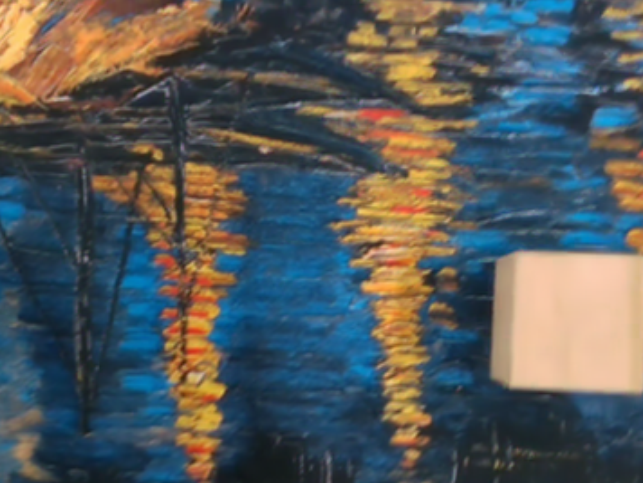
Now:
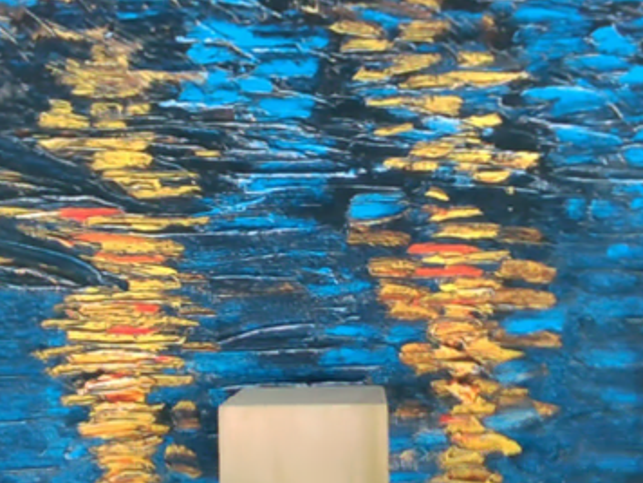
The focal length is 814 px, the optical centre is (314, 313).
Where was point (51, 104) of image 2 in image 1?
[358, 25]
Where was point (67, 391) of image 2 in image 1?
[354, 256]
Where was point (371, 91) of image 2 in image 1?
[615, 27]
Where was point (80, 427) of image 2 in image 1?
[363, 285]
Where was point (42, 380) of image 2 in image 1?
[335, 246]
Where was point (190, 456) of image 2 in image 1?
[449, 312]
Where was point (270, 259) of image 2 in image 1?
[524, 158]
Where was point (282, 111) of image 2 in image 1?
[544, 38]
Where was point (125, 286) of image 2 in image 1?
[406, 174]
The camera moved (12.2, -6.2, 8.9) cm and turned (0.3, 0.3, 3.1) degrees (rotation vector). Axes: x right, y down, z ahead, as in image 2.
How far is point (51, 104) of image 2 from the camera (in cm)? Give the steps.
Same point in image 1: (358, 25)
Lens distortion: small
With the camera's turn undone = (358, 25) rotated by (-0.3, -0.3, -3.1) degrees = (338, 28)
Disparity in x = 338 − 51 = 287 px
Pixels from centre = 338 − 314 = 24 px
Depth = (focal length × move right − pixels from centre × move ahead) ÷ disparity = (814 × 12.2 − 24 × 8.9) ÷ 287 = (9930.8 − 213.6) ÷ 287 = 9717.2 ÷ 287 = 33.9 cm
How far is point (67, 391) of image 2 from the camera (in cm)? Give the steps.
Same point in image 1: (354, 256)
Lens distortion: small
With the camera's turn undone = (354, 256) rotated by (-0.3, -0.3, -3.1) degrees = (347, 258)
Disparity in x = 347 − 67 = 280 px
Pixels from centre = 347 − 314 = 33 px
Depth = (focal length × move right − pixels from centre × move ahead) ÷ disparity = (814 × 12.2 − 33 × 8.9) ÷ 280 = (9930.8 − 293.7) ÷ 280 = 9637.1 ÷ 280 = 34.4 cm
